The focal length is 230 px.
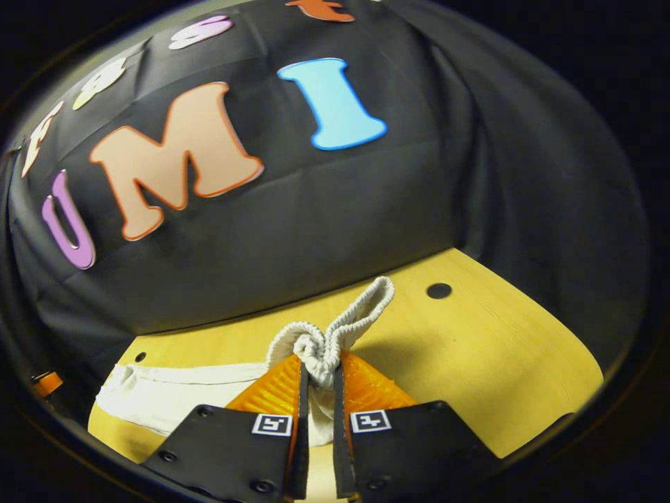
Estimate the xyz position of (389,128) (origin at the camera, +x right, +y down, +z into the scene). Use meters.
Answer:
(0.126, -0.306, 0.417)

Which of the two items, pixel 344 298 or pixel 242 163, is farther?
pixel 344 298

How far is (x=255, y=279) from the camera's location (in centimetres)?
49.1

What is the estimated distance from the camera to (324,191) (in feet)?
1.459

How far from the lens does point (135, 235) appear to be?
0.373 m

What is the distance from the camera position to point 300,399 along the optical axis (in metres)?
0.081

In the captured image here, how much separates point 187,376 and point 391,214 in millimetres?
601

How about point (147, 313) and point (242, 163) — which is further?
point (147, 313)

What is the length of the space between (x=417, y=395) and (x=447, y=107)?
2.345 ft

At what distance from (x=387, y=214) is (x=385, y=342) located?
29.9cm

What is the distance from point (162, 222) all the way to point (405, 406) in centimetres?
54.1

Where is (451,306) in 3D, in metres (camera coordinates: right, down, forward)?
(0.226, 0.116, 0.377)

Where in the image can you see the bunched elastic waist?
[326,339]

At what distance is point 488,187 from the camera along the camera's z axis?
1.657 feet

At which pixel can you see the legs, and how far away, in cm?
(177, 395), 26.9 cm

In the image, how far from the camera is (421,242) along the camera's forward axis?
0.525 m

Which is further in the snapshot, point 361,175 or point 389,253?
point 389,253

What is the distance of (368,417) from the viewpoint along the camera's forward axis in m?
0.062

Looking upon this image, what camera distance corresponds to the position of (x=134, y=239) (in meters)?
0.375
